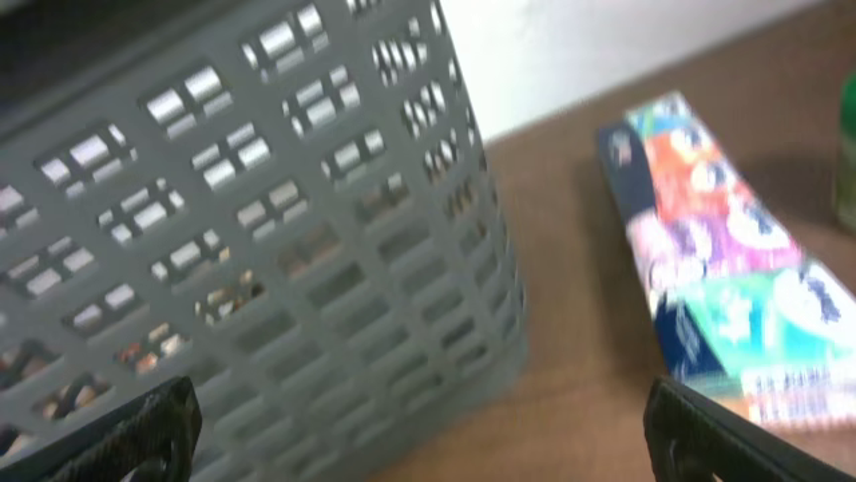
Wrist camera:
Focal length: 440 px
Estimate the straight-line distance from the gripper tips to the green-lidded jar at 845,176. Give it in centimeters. 29.1
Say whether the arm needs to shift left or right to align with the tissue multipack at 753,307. right
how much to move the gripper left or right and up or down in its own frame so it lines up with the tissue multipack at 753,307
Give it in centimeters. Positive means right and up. [14.5, -3.5]
